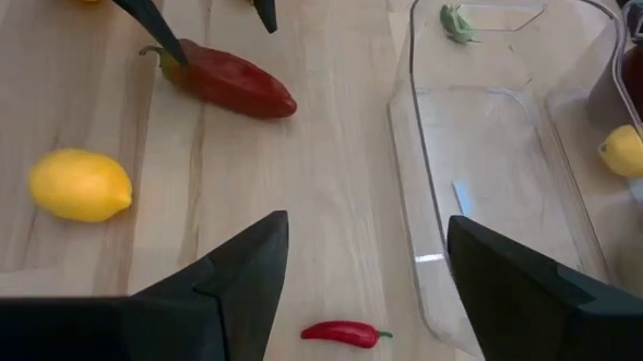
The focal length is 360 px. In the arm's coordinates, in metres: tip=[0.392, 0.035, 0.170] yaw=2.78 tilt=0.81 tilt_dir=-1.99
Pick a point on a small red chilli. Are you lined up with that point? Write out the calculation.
Small red chilli: pixel (346, 334)
Where the gripper would land, going straight down: (338, 292)
Error right in the image ≈ 0.006 m
Error up in the image ≈ -0.029 m
Image right, in the arm's axes = (cos(yaw), sin(yaw)) = (cos(2.78), sin(2.78)) = (-0.935, 0.354)
Image up, in the arm's axes = (-sin(yaw), cos(yaw)) = (-0.354, -0.935)
Move = error right × image right + error up × image up = 0.006 × (-0.935, 0.354) + (-0.029) × (-0.354, -0.935) = (0.005, 0.029) m
New position = tip + move = (0.392, 0.035) + (0.005, 0.029) = (0.397, 0.064) m
Length of the move = √(0.005² + 0.029²) = 0.029 m
Lined up (within 0.02 m)? 0.029 ≥ 0.02, so no
